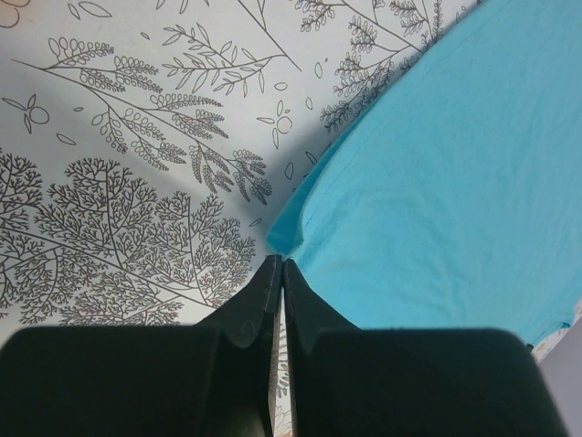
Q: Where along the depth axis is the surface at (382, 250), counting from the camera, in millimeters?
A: 250 millimeters.
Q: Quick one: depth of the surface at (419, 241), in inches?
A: 11 inches.
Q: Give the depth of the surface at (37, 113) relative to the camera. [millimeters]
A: 118 millimeters.
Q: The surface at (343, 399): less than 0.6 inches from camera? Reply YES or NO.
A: NO.
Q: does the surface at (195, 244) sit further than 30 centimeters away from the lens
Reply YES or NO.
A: NO.
